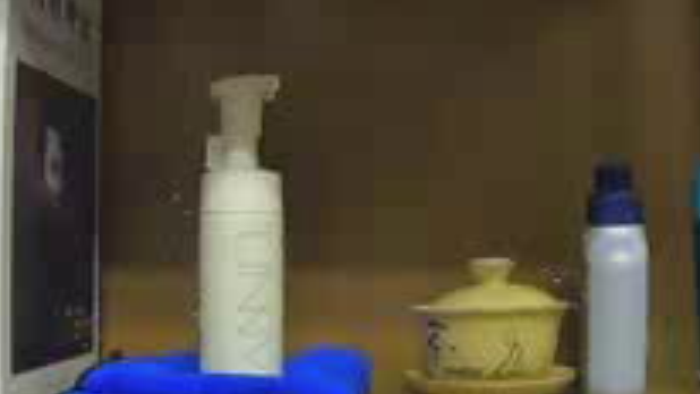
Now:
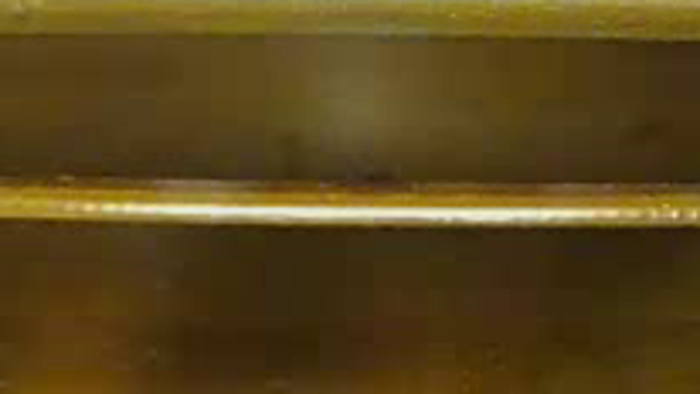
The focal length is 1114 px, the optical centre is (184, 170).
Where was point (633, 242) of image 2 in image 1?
out of view
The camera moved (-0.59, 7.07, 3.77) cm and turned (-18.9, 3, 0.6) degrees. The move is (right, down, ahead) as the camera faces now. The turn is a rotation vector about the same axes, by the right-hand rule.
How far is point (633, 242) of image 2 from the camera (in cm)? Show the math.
Match in image 1: out of view, so can't triangulate
Estimated depth ≈ 13.1 cm
